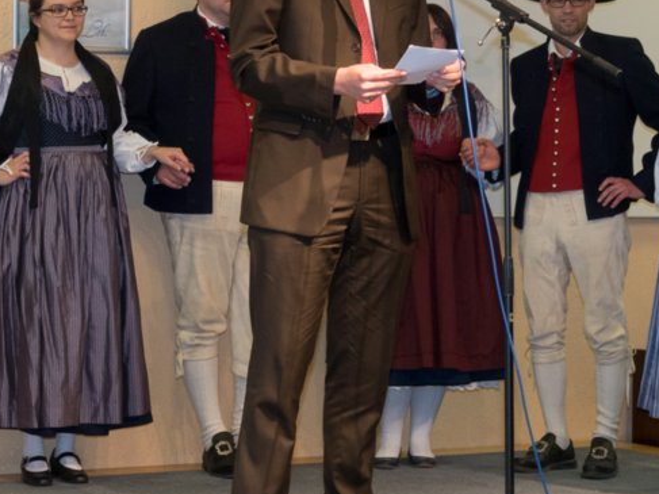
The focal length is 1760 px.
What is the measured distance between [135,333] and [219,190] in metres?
0.55

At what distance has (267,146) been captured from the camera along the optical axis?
393 centimetres

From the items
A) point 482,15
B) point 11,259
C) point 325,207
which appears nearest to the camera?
point 325,207

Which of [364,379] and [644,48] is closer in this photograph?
[364,379]

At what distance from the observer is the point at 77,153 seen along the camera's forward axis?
5.45 metres

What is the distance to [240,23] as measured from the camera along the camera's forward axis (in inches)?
153

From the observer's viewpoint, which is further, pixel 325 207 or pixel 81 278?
pixel 81 278

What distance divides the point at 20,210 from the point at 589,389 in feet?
7.99

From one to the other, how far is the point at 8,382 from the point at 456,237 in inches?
63.4

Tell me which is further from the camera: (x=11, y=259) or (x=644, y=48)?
(x=644, y=48)

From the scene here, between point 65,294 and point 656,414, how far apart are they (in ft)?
6.17

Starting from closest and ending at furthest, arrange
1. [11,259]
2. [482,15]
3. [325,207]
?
1. [325,207]
2. [11,259]
3. [482,15]

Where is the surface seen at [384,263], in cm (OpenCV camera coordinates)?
(13, 4, 404)

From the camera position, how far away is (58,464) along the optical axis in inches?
220

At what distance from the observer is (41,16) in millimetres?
5396

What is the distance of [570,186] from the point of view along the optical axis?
19.1 feet

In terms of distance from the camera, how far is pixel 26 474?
217 inches

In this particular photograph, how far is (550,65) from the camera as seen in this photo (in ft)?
19.2

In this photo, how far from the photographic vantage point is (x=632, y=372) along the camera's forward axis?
6.35 metres

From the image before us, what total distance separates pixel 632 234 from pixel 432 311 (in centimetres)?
124

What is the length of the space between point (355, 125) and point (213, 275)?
1887mm

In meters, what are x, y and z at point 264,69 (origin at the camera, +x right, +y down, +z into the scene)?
(-0.14, -0.38, 3.77)

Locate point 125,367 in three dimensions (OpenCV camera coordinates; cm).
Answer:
(-64, 38, 550)
